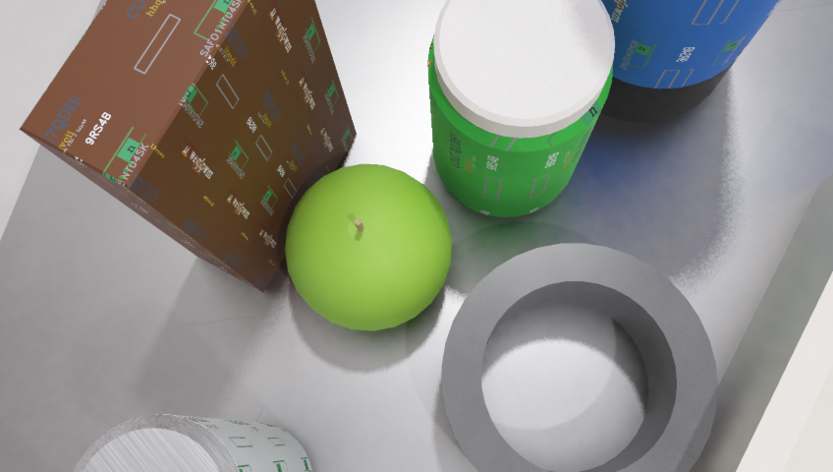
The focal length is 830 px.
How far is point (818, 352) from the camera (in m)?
0.298
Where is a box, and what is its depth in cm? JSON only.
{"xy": [202, 120], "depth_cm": 24.8}
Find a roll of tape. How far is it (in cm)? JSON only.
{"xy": [631, 306], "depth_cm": 34.2}
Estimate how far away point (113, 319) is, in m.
0.389
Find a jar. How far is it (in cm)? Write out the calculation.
Pixel: (516, 97)
Edges: (430, 108), (601, 108)
Size in pixels = 601 - 430 = 171 px
Real size: about 6.2 cm
Distance from the camera = focal length * real size / size in pixels = 830 * 6.2 / 171 = 30.1 cm
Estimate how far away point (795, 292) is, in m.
0.335
